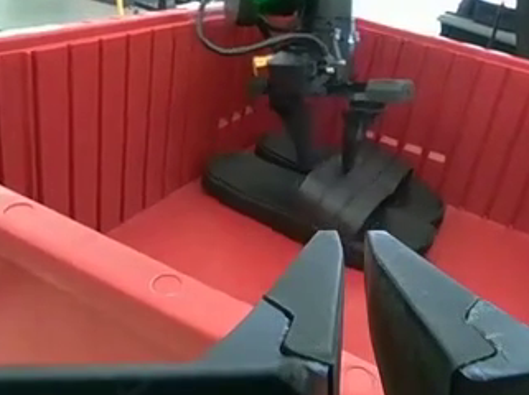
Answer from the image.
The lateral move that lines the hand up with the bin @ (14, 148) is 20.6 centimetres to the left.
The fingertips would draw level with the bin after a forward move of 24.1 centimetres.
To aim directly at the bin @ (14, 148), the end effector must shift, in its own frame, down.
